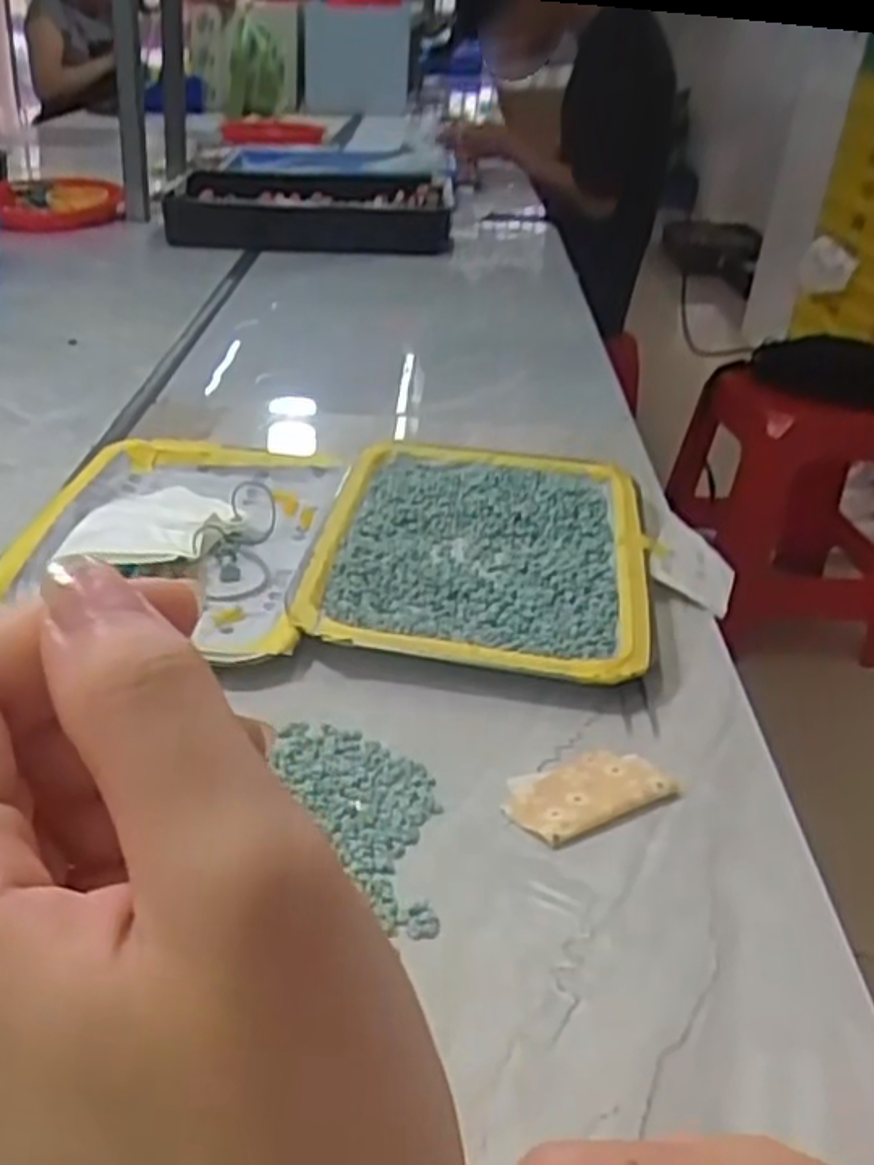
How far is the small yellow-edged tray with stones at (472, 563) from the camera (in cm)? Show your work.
Opposite edges: (309, 556), (652, 611)
Actual size ≈ 21.0 cm
Apparent size = √((652 − 309)² + (611 − 556)²) = 347 px
Focal length ≈ 980 px
Depth = focal length × actual size / apparent size = 980 × 21.0 / 347 = 59.3 cm
